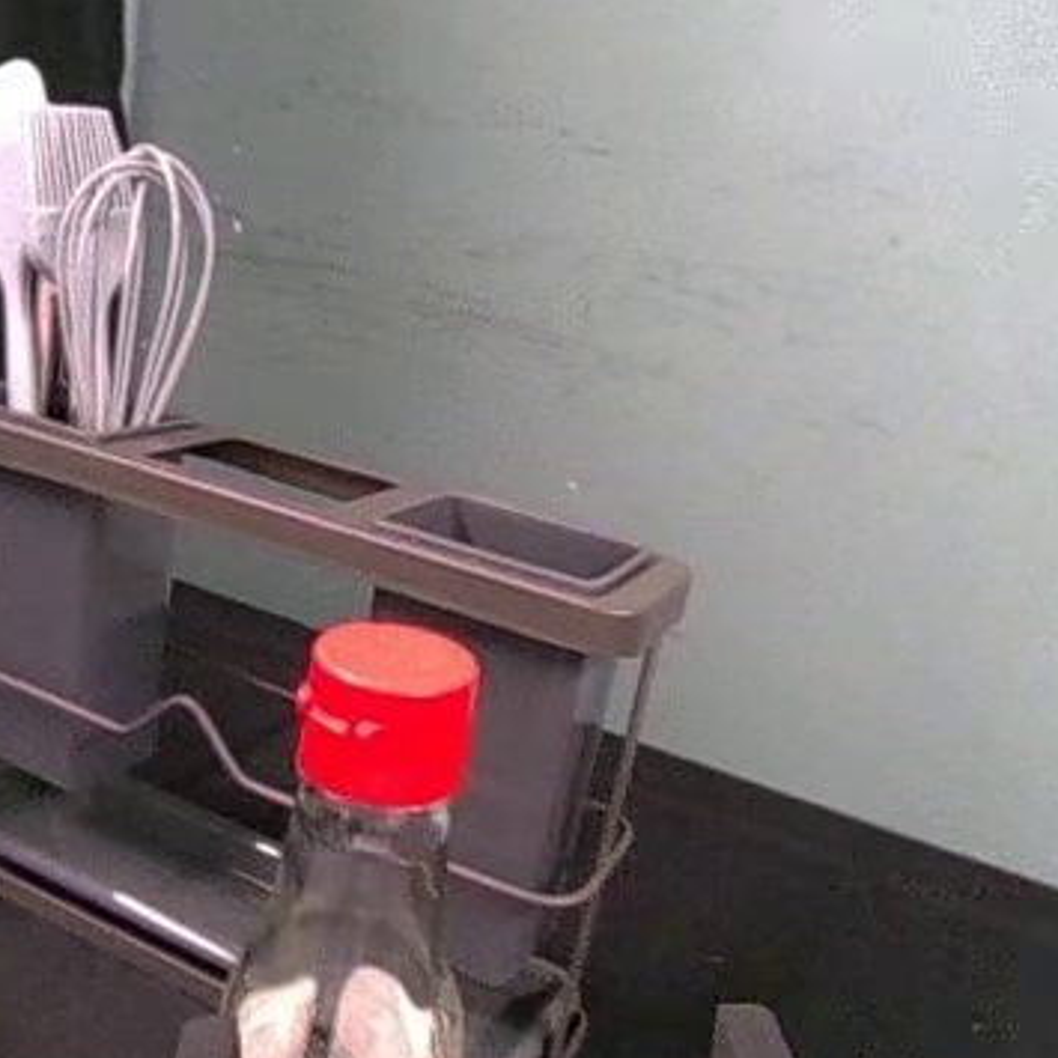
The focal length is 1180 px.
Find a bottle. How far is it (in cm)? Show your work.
Pixel: (350, 1050)
Endpoints: (237, 970), (456, 986)
Span in pixels = sqrt((456 - 237)**2 + (986 - 970)**2) = 220 px
Actual span ~ 4.1 cm
Distance = focal length * actual span / span in pixels = 1180 * 4.1 / 220 = 22.0 cm
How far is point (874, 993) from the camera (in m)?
0.420
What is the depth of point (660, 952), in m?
0.426
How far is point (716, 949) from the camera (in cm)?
43.2
